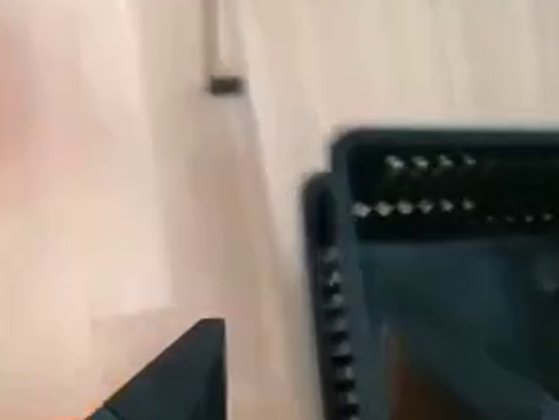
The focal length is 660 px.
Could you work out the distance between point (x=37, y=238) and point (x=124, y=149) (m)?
around 0.075 m
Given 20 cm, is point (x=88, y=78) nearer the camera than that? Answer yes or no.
no
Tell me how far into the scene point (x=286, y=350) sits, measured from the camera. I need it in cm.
around 37.4 cm
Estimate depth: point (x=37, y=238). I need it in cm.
around 38.0 cm
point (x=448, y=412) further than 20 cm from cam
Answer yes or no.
no
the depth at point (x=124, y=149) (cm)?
around 40.2 cm
